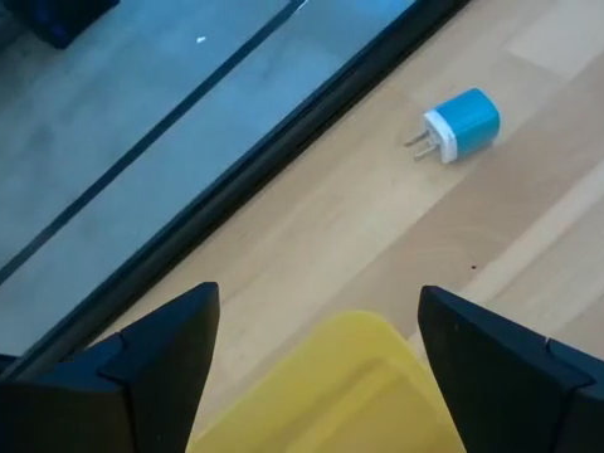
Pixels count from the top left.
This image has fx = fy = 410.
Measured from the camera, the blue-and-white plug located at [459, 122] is 233 millimetres away.
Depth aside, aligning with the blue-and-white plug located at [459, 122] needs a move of 93 millimetres to the right and 34 millimetres up.
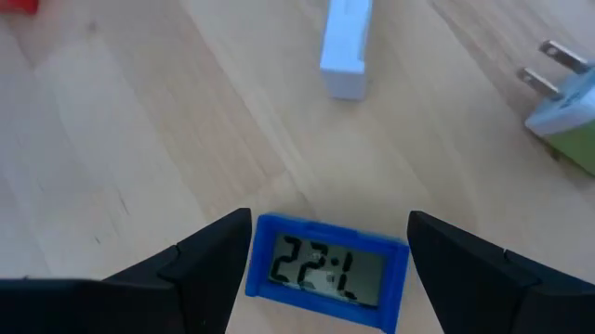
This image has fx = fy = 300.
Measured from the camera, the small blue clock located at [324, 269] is 126 millimetres away.
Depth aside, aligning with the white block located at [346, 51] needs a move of 6 millimetres to the right and 59 millimetres up.
